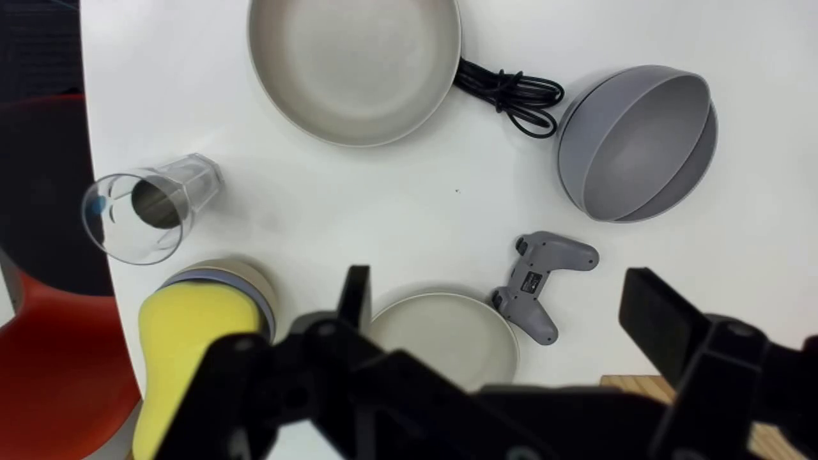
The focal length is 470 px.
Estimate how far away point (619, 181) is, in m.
0.562
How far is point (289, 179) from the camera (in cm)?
58.4
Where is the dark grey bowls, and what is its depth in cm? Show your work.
Pixel: (640, 144)
Opposite edges: (558, 144), (715, 144)
Apparent size = 715 - 558 = 157 px
Physical size ~ 17.3 cm
Distance from the camera = focal length * physical size / apparent size = 470 * 17.3 / 157 = 51.8 cm
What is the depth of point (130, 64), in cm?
53.5
